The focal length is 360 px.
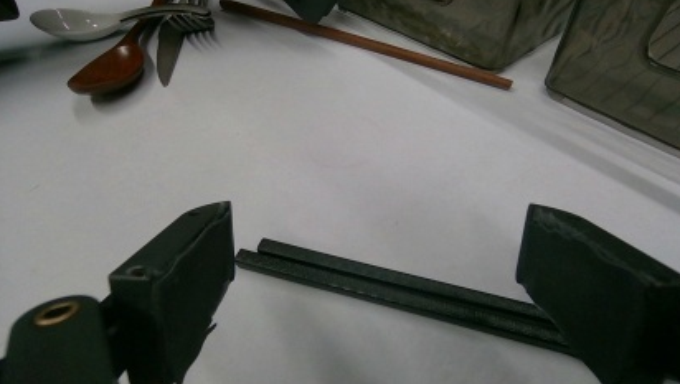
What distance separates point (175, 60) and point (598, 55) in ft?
0.842

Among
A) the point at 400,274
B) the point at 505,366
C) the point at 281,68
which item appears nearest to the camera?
the point at 505,366

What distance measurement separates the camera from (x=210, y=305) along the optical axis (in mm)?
77

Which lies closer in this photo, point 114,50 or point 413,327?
point 413,327

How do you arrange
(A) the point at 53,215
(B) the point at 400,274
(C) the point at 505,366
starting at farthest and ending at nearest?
1. (A) the point at 53,215
2. (B) the point at 400,274
3. (C) the point at 505,366

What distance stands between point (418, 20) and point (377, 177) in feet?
0.394

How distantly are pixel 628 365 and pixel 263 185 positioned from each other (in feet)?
0.469

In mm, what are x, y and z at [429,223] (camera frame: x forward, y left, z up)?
(146, -37, -13)

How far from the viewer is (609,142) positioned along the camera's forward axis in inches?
6.44

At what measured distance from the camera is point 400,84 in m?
0.210

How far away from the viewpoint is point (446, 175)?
0.530 feet

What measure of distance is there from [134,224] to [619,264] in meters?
0.176

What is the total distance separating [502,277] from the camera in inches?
5.05

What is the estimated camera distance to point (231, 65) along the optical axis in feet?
0.810

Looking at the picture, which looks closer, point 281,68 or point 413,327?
point 413,327

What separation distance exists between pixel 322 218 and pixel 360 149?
0.146ft

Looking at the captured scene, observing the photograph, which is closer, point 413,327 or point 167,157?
point 413,327

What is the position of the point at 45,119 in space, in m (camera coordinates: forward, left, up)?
(0.229, 0.190, 0.047)

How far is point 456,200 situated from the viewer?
0.152m

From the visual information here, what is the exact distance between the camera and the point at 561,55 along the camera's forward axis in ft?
0.564

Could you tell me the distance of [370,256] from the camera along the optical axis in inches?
5.50

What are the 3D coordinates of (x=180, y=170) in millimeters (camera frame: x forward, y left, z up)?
(183, 82, 11)

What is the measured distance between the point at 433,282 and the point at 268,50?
202mm
